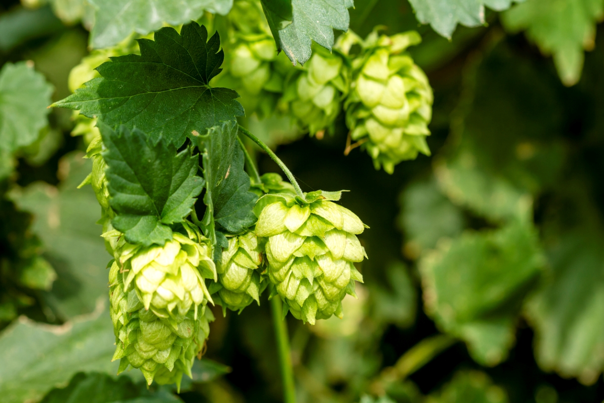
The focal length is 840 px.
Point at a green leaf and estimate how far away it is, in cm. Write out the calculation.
Location: (161, 87)
Opposite edges: (54, 106), (221, 69)
Apparent span = sqrt((221 - 54)^2 + (106 - 69)^2) = 171 px
True span: about 4.3 cm
Depth = focal length * true span / apparent span = 840 * 4.3 / 171 = 21.1 cm
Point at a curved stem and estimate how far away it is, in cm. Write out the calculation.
Location: (274, 159)
Opposite edges: (239, 124), (303, 198)
Apparent span = sqrt((303 - 239)^2 + (198 - 124)^2) = 98 px
True span: about 2.5 cm
Depth = focal length * true span / apparent span = 840 * 2.5 / 98 = 21.4 cm
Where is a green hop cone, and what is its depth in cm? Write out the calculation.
Location: (389, 102)
Opposite edges: (384, 35), (392, 172)
Apparent span = sqrt((392 - 384)^2 + (172 - 35)^2) = 137 px
True span: about 4.0 cm
Depth = focal length * true span / apparent span = 840 * 4.0 / 137 = 24.5 cm
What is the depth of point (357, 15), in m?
0.276
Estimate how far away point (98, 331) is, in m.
0.300
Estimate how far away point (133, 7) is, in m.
0.191
